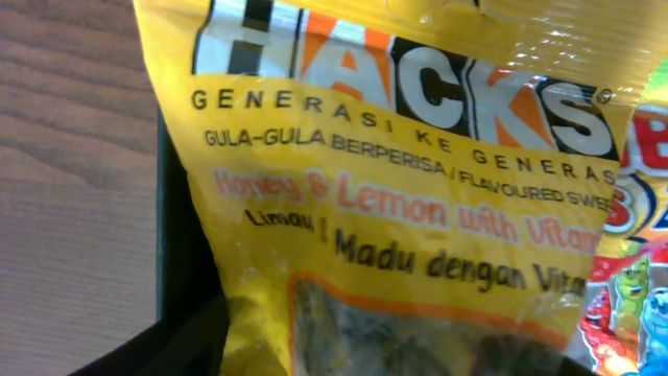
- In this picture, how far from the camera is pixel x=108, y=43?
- Around 14.4 cm
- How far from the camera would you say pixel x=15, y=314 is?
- Around 17.6 cm
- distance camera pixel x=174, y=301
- Around 7.7 cm
